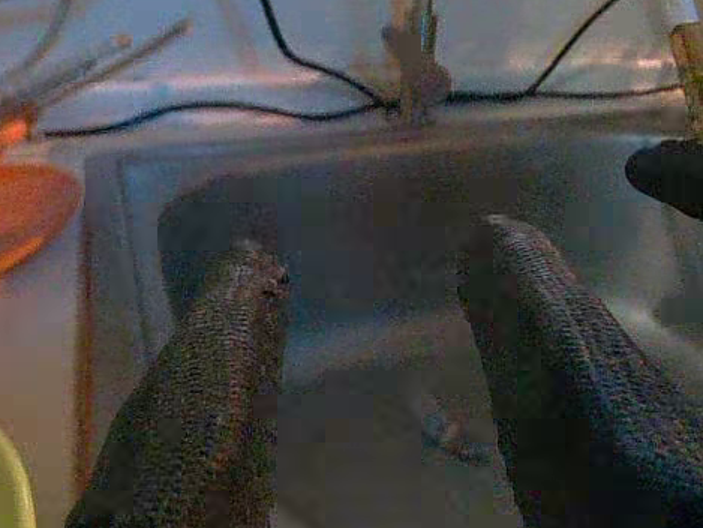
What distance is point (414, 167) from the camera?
452 mm

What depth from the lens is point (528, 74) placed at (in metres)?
0.569

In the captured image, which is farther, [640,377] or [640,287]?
[640,287]

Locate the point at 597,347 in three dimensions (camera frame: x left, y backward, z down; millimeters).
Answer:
(-28, -70, 9)

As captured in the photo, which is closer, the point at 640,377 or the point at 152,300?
the point at 640,377

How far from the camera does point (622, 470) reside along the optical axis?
6.0 cm

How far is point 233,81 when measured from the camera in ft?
1.517

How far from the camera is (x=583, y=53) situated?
1.923 ft

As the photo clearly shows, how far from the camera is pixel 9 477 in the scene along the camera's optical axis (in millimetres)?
130

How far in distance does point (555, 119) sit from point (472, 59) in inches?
3.61

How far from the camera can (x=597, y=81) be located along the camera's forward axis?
0.602 metres

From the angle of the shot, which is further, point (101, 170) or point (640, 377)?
point (101, 170)

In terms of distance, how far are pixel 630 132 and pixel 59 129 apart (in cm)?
45.0

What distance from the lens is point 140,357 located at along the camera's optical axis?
19.9cm

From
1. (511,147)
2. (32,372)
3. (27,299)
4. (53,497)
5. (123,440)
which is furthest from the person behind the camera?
(511,147)

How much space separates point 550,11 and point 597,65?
84mm

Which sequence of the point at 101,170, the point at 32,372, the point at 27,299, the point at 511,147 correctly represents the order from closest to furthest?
the point at 32,372
the point at 27,299
the point at 101,170
the point at 511,147

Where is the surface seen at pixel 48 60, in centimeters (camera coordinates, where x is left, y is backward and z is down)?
(21.1, -40.5, -14.1)

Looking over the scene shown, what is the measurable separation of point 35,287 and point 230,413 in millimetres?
214

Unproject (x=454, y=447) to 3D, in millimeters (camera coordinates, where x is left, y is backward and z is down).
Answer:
(-67, -403, 119)

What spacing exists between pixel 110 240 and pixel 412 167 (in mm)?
241

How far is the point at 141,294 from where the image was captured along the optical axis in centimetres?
23.8

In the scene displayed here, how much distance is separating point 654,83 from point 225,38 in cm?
45.1
